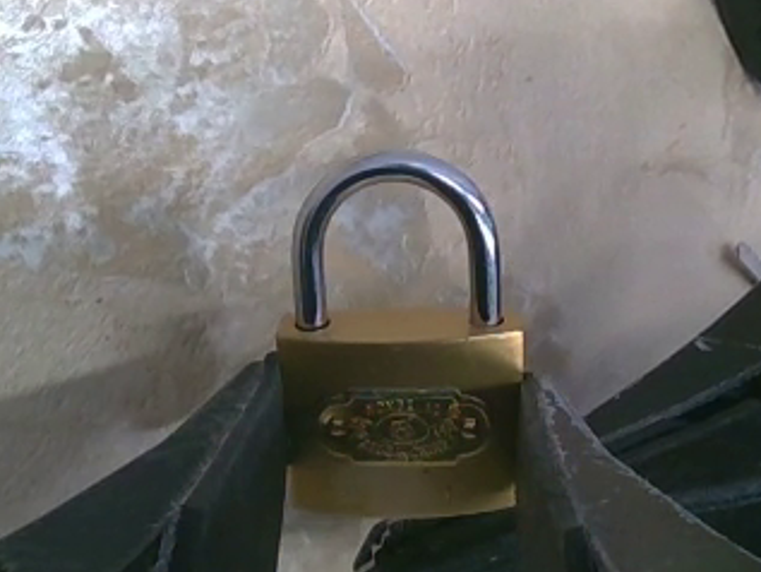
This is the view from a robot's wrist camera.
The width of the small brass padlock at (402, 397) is 36 millimeters.
